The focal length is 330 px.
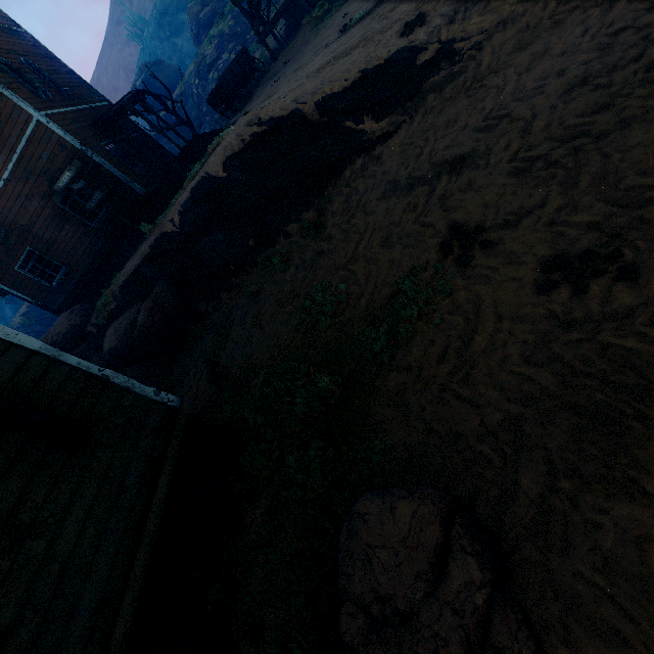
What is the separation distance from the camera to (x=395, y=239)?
5078mm

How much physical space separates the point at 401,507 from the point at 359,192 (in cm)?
620

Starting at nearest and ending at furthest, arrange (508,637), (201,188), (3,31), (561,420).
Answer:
(508,637)
(561,420)
(201,188)
(3,31)

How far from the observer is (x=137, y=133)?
1816 cm

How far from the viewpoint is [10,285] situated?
601 inches

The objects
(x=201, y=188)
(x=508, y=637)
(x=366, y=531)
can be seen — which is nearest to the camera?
(x=508, y=637)

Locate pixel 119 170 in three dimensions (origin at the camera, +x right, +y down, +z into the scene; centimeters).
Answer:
(-869, -655, 1366)

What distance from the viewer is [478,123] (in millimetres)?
5102

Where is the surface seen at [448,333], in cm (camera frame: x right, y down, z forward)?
(129, 7, 348)

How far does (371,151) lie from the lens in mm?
7238

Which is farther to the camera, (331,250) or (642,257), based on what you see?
(331,250)

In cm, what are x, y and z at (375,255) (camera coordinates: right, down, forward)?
(78, -114, 527)

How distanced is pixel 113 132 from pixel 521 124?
727 inches

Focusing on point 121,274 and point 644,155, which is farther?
point 121,274

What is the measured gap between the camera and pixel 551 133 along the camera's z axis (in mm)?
3955

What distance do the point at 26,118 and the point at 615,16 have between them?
668 inches

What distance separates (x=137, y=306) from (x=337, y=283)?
818 cm

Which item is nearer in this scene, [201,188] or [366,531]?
[366,531]

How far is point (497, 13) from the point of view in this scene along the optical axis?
5930 mm

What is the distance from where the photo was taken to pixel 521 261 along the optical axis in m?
3.29

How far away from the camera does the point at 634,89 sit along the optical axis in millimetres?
3430

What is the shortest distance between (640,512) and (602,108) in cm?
407

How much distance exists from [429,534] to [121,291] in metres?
12.2
